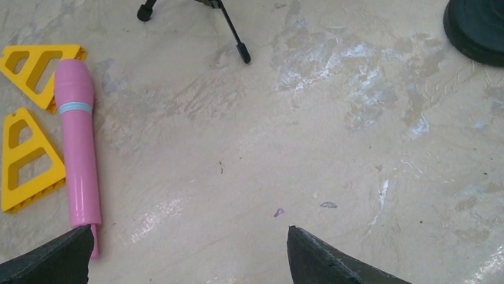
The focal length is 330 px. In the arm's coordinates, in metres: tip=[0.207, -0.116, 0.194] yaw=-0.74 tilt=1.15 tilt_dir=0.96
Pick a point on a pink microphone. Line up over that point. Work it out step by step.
Pink microphone: pixel (78, 148)
Spot straight below the gripper: (251, 257)
Error right in the image ≈ -0.183 m
Error up in the image ≈ 0.116 m
Image right, in the arm's axes = (cos(yaw), sin(yaw)) = (cos(-0.74), sin(-0.74)) = (0.738, -0.674)
Image up, in the arm's axes = (-sin(yaw), cos(yaw)) = (0.674, 0.738)
Move = error right × image right + error up × image up = -0.183 × (0.738, -0.674) + 0.116 × (0.674, 0.738) = (-0.057, 0.209) m
Target = tip + move = (0.207, -0.116) + (-0.057, 0.209) = (0.150, 0.093) m
Length of the move = √((-0.057)² + 0.209²) = 0.217 m
Lined up already (within 0.02 m)? 0.217 ≥ 0.02, so no
